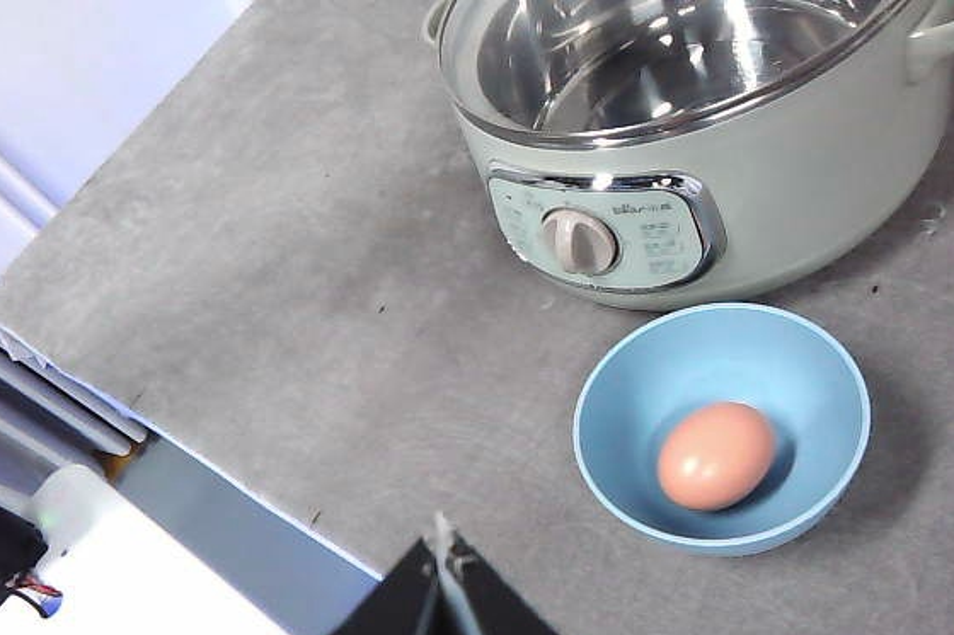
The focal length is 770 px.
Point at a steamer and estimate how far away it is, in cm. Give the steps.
Pixel: (839, 223)
Edges: (471, 156), (932, 156)
Span in pixels = 932 - 471 = 461 px
True span ≈ 22.4 cm
Depth = focal length * true span / span in pixels = 770 * 22.4 / 461 = 37.4 cm
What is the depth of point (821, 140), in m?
0.324
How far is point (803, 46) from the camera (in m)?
0.444
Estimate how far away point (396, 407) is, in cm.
48.6
